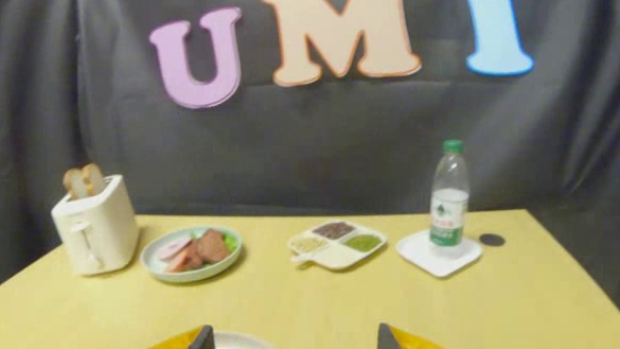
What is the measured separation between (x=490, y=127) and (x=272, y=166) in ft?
1.760

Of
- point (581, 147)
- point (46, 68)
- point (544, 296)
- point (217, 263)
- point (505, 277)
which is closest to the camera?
point (544, 296)

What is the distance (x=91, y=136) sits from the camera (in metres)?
0.942

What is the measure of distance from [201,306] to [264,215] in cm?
43.1

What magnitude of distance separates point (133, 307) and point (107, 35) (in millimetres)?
866

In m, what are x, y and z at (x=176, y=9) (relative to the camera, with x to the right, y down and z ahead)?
(-0.345, -0.507, 0.770)

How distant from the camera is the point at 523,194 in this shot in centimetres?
74.1

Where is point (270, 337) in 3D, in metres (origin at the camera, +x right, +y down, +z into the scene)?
(-0.051, 0.244, 0.406)

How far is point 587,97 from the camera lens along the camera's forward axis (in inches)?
24.53

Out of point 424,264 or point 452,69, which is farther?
point 452,69

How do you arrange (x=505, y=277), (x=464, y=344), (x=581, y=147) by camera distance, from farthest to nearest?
(x=581, y=147) > (x=505, y=277) > (x=464, y=344)

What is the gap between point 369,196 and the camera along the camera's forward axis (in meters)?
0.836

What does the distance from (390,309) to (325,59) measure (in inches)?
23.87

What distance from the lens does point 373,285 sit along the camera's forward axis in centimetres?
51.6

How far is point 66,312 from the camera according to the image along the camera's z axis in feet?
1.481

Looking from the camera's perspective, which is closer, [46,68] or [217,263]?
[217,263]

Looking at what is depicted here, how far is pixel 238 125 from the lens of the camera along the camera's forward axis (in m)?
0.843

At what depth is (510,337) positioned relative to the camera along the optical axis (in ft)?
1.119

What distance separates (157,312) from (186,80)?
64.5cm

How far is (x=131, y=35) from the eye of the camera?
2.674 ft

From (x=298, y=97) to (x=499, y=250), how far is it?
57.7 cm

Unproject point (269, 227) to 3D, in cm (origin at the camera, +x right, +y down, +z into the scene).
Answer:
(-9.4, 14.1, 79.7)

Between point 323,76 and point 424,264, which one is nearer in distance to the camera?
point 424,264
